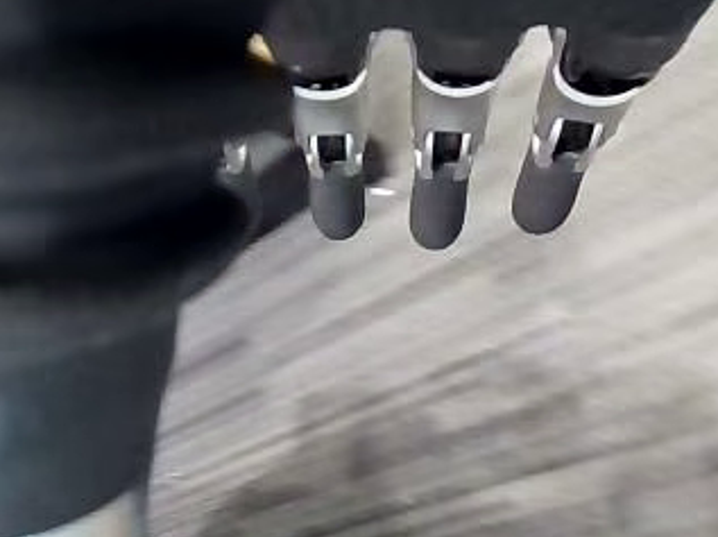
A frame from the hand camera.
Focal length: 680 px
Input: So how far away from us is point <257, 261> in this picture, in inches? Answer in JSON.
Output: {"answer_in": 33.3}
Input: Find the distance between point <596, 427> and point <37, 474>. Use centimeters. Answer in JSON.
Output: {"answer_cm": 60.7}
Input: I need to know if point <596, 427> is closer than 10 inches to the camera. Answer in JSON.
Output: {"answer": false}
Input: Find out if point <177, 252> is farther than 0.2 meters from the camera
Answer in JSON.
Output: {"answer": false}
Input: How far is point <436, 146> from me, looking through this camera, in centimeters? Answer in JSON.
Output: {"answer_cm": 17.1}
